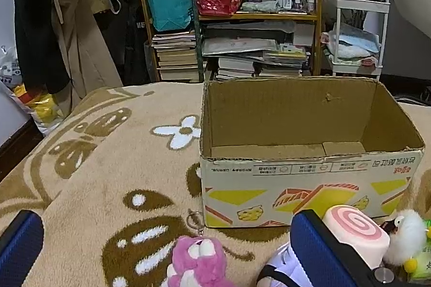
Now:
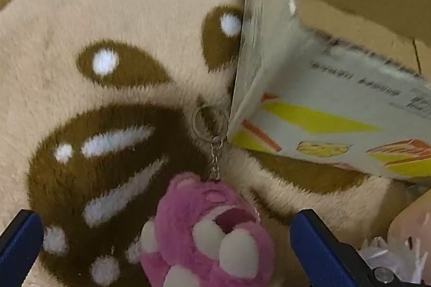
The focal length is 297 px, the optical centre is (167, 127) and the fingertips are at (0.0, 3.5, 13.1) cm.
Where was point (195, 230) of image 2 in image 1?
[189, 250]
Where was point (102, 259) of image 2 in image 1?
out of view
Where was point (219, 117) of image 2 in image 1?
[200, 217]
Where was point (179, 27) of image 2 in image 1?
[174, 177]
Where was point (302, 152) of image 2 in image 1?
[243, 220]
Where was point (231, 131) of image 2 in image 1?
[204, 218]
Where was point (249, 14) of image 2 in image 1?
[201, 162]
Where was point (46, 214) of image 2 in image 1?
[114, 272]
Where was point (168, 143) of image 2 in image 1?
[175, 232]
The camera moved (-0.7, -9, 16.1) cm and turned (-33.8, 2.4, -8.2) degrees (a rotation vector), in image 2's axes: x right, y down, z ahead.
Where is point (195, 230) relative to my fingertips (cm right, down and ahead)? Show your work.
Same point in image 1: (189, 250)
Lens distortion: small
With the camera's turn undone = (189, 250) rotated by (33.8, -2.4, 8.2) degrees = (171, 69)
Shift in y = 69 - 230 = -161 px
Pixels from centre = 69 - 127 = -58 px
Depth = (focal length * move down - pixels from centre * move ahead) / shift = (297 * (-9) - (-58) * 16.1) / (-161) = (-2673 - (-933.8)) / (-161) = -1739.2 / (-161) = 10.8 cm
Right of the camera ~ 1.1 cm
Down from the camera ~ 3.9 cm
Offset = (right, down, depth) - fingertips = (1.1, 3.9, 10.8) - (0.0, 3.5, 13.1) = (1.1, 0.4, -2.3) cm
Between the fingers? yes
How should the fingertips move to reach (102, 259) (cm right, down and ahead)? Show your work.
Same point in image 1: out of view, so can't triangulate
Depth by eye ~ 15.3 cm
Right of the camera ~ -3.6 cm
Down from the camera ~ 7.5 cm
Offset = (right, down, depth) - fingertips = (-3.6, 7.5, 15.3) - (0.0, 3.5, 13.1) = (-3.6, 4.0, 2.2) cm
Between the fingers? no
